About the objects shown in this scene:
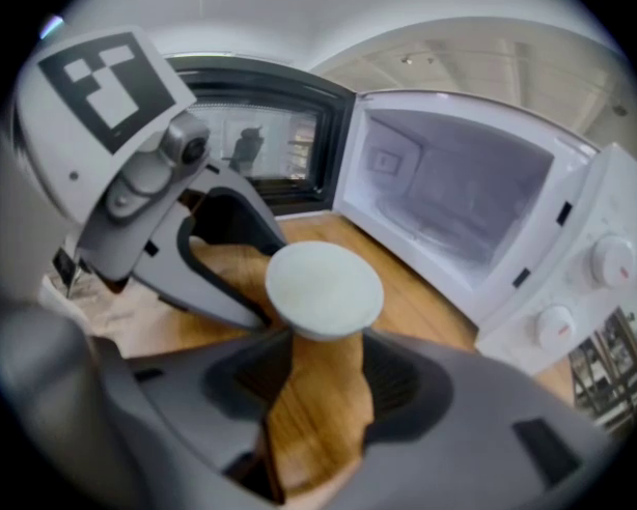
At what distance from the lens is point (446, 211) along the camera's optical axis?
1.154ft

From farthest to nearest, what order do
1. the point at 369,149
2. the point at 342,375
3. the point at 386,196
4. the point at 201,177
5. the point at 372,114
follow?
the point at 386,196 → the point at 369,149 → the point at 372,114 → the point at 342,375 → the point at 201,177

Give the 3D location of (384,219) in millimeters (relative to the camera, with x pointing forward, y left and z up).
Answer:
(257, -115, 63)

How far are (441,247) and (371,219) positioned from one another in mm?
125

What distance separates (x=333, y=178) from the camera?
283 mm

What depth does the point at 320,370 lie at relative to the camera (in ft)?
0.371

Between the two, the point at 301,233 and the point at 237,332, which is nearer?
the point at 237,332

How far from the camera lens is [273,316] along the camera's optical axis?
0.479 ft

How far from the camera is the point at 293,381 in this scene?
0.104 metres

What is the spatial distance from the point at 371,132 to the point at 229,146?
10.18 inches

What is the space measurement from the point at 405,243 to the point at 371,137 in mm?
232

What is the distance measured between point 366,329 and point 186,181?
0.156 m

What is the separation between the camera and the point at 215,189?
9.9 centimetres

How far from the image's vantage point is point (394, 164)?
0.358 meters

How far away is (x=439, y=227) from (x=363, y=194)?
0.184m

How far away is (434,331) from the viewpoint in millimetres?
145

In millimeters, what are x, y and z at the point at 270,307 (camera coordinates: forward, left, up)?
(152, 49, -53)

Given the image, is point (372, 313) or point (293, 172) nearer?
point (372, 313)

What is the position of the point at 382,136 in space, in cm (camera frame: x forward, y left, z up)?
(27.3, -13.6, 25.7)

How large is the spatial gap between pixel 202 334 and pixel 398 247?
0.273m

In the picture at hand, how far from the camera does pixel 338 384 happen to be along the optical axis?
0.106 meters

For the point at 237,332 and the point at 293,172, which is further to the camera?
the point at 293,172

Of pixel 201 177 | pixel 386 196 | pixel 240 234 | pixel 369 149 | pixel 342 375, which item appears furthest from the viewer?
pixel 386 196
